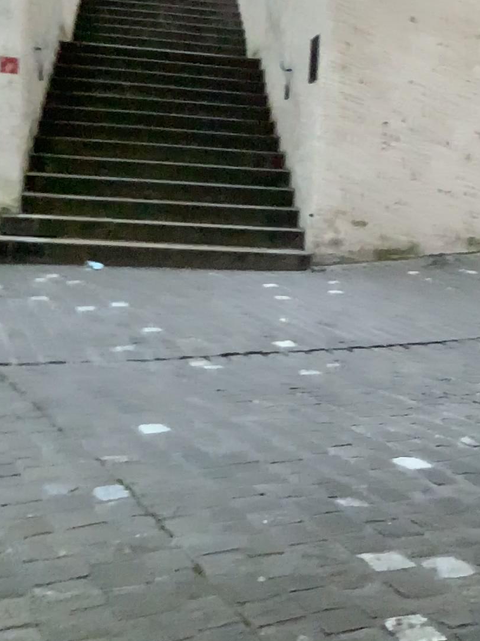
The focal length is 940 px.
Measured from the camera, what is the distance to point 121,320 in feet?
16.1

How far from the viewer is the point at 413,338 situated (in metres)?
4.52

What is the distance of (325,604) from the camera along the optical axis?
1.72m

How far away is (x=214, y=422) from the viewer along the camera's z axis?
295 centimetres

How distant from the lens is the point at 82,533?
201 centimetres

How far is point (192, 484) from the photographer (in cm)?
234

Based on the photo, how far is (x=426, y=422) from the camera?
119 inches

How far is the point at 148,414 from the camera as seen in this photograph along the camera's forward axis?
3.05 m

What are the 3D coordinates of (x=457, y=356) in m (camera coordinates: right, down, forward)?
(0.96, 0.16, 4.13)

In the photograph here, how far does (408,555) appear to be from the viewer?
76.9 inches
